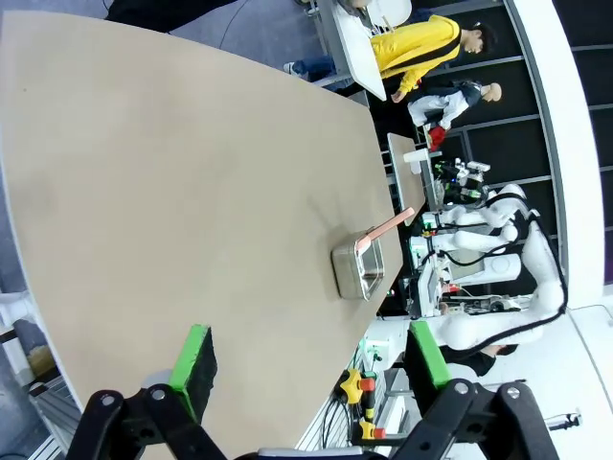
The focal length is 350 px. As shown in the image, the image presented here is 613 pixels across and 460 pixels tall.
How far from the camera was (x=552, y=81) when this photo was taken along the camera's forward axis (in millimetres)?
3131

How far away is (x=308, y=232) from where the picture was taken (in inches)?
24.18

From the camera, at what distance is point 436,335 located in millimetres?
1092

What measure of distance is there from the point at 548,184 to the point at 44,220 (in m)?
4.758

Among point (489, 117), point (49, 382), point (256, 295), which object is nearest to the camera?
point (256, 295)

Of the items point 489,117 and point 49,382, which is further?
point 489,117

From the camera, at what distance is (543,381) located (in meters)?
2.316

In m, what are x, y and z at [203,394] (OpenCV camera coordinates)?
(-0.040, 0.062, 0.123)

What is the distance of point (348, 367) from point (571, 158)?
3.910 metres

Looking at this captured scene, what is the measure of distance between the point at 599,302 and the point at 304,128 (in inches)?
176.61

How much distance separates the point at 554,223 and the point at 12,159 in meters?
4.853

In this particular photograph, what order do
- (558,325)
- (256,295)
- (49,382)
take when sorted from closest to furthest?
(256,295)
(49,382)
(558,325)

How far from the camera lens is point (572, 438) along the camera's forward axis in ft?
4.967

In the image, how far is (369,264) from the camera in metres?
0.821

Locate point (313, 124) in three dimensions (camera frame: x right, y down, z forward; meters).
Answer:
(0.017, -0.233, 0.706)

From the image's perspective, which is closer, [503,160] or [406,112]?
[406,112]

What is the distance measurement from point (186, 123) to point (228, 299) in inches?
8.39

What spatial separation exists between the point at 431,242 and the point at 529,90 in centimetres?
302.7

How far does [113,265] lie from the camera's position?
270 mm

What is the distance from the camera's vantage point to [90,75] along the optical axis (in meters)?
0.259

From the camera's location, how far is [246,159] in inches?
18.72

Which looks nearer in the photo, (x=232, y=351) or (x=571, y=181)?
(x=232, y=351)

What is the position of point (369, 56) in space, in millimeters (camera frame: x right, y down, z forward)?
(297, -837, 1462)
